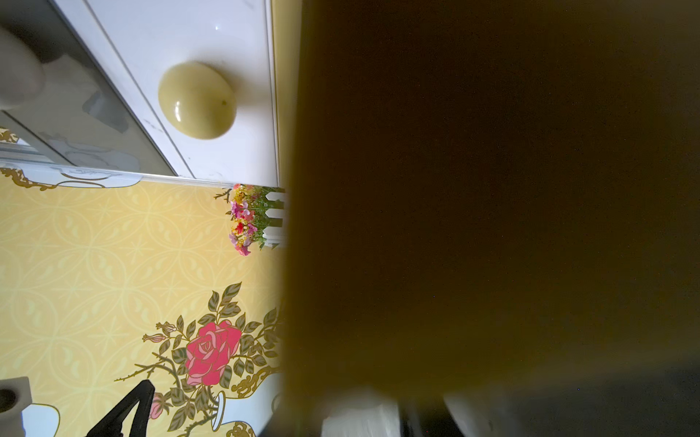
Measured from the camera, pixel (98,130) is 5.5 inches away.
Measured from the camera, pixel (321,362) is 3.9 inches away.
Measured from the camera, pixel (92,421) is 19.1 inches away.
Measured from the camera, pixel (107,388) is 20.0 inches away.
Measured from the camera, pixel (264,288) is 26.1 inches away.
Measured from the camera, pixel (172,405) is 20.9 inches away.
